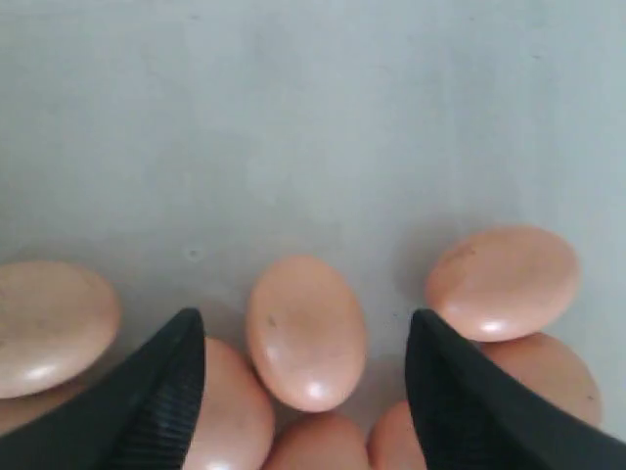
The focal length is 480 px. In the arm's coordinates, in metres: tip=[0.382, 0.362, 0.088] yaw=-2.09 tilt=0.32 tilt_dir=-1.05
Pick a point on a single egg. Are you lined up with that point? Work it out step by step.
Single egg: at (308, 343)
Going straight down, the gripper lands at: (286, 298)
Error right in the image ≈ 0.007 m
Error up in the image ≈ -0.014 m
Image right, in the arm's axes = (cos(yaw), sin(yaw)) = (cos(-2.09), sin(-2.09)) = (-0.496, -0.868)
Image up, in the arm's axes = (-sin(yaw), cos(yaw)) = (0.868, -0.496)
Move = error right · image right + error up · image up = 0.007 · (-0.496, -0.868) + (-0.014) · (0.868, -0.496) = (-0.016, 0.001) m
New position = tip + move = (0.382, 0.362) + (-0.016, 0.001) = (0.366, 0.363) m
Length of the move = √((-0.016)² + 0.001²) = 0.016 m
Lined up (within 0.02 m)? 0.016 < 0.02, so yes
